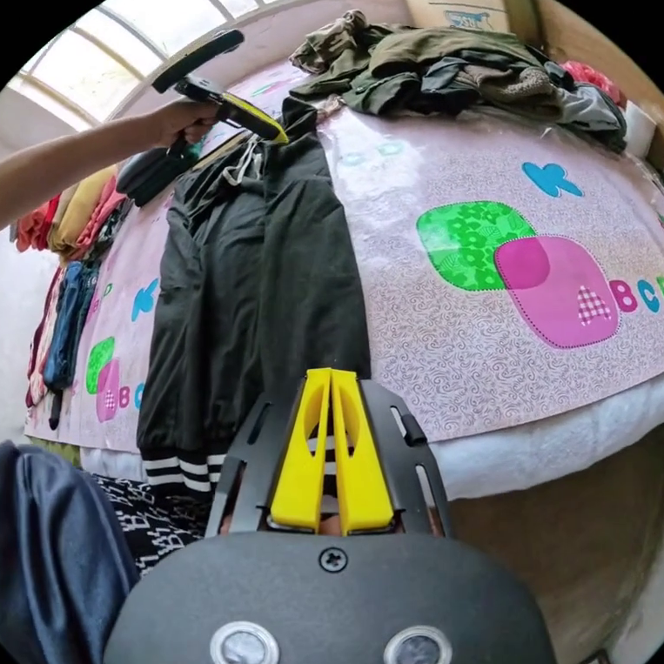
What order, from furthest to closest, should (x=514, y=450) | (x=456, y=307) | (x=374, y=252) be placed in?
(x=374, y=252)
(x=456, y=307)
(x=514, y=450)

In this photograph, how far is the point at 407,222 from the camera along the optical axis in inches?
11.25

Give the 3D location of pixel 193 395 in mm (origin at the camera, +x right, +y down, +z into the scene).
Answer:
(-164, 70, 253)

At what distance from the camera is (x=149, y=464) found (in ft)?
0.76

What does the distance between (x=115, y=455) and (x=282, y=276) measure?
46.4 centimetres

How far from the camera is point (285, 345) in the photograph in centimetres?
25.0

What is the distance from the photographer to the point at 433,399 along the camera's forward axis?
0.658ft

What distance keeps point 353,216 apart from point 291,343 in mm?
194

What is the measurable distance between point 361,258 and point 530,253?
200mm

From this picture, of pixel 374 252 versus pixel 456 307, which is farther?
pixel 374 252

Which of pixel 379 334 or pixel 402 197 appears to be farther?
pixel 402 197

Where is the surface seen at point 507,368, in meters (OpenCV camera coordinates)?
(0.158, 0.027, 0.184)

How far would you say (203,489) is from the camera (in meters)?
0.22

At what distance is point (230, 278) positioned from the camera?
340 mm

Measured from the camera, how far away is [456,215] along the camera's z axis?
0.885 feet

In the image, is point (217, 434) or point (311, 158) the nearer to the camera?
point (217, 434)

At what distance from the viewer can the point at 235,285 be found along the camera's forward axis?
33.0 centimetres

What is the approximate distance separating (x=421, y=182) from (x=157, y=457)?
51.4 cm

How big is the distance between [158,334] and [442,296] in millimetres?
405

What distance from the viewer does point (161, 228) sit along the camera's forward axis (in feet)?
1.71

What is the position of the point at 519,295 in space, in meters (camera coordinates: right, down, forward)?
(0.190, -0.044, 0.208)

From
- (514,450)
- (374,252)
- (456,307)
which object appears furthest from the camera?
(374,252)

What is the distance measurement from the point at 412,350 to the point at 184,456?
28.1 centimetres
